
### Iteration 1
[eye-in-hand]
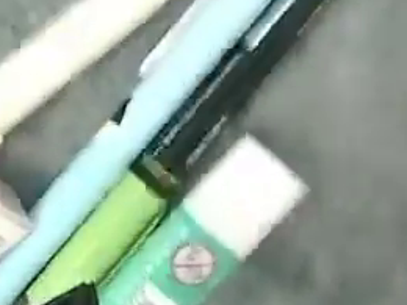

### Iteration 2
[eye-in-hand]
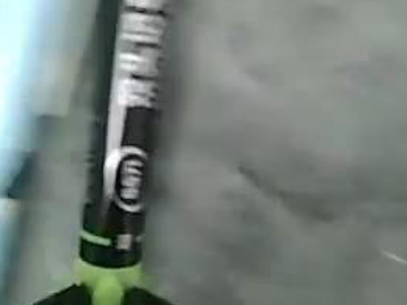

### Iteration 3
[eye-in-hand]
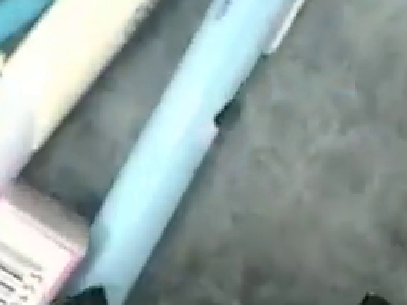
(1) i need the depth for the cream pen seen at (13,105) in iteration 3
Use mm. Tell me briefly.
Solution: Roughly 107mm.

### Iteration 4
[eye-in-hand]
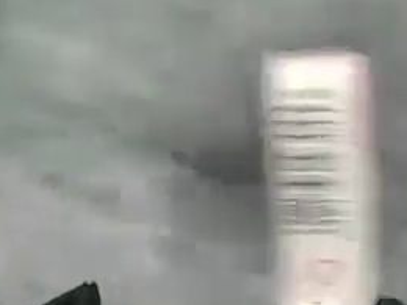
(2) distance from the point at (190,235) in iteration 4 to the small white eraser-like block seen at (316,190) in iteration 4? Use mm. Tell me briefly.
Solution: roughly 31mm
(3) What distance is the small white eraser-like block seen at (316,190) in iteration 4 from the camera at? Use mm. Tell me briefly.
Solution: Its depth is about 134mm.
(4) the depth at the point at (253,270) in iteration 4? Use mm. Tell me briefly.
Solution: About 153mm from the camera.
